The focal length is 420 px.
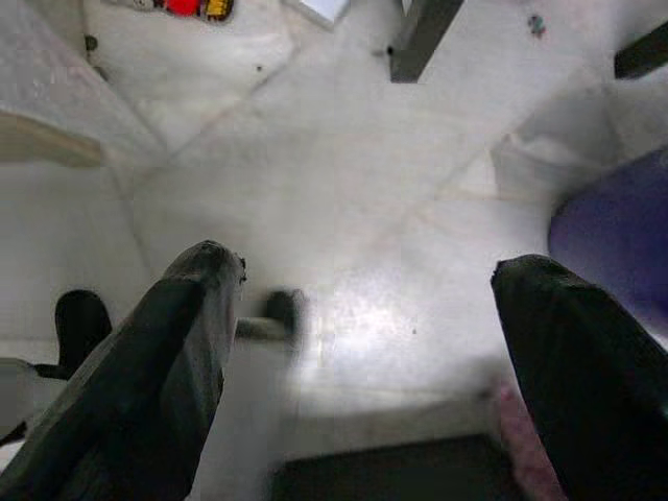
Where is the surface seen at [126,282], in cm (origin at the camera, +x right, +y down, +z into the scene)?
(-28.8, 4.8, 59.9)

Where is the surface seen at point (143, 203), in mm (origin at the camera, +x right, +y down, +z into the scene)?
(-264, -63, 598)

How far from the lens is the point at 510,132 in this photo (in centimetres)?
64.1

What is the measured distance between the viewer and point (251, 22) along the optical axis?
1.979ft

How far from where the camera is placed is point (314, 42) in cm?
61.1

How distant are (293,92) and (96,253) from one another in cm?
35.8

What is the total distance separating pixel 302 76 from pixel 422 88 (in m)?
0.18

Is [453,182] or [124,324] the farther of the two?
[453,182]

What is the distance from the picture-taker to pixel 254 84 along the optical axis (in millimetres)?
605

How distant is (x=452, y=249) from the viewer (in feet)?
2.09

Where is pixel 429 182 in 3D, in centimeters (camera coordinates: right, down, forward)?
(14.5, -9.7, 63.1)

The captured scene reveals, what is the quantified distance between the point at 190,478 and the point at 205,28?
0.64 metres

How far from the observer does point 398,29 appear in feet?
2.00

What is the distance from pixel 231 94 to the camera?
1.980 ft

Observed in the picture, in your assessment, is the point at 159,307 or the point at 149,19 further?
the point at 149,19

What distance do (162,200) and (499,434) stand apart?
55.3 cm

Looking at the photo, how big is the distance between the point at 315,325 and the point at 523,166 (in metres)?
0.39

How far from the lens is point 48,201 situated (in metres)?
0.59

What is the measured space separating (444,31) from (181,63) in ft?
1.17

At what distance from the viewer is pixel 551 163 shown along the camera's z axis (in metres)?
0.64

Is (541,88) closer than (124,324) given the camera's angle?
No
